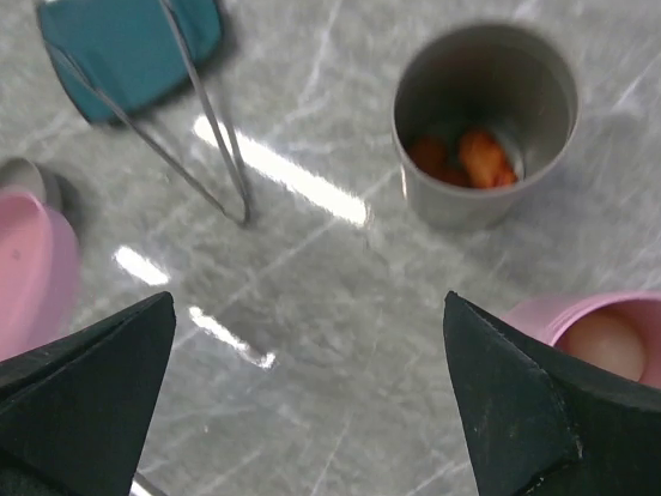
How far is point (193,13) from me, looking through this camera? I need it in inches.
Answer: It's roughly 18.3 inches from the lens.
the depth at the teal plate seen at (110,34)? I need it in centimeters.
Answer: Somewhere near 48.5 centimeters.
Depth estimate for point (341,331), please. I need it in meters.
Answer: 0.422 meters, roughly.
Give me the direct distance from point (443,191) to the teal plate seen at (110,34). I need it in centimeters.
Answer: Somewhere around 41.5 centimeters.
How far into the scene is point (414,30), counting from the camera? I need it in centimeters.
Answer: Around 43.9 centimeters.
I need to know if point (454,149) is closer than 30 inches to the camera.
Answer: yep
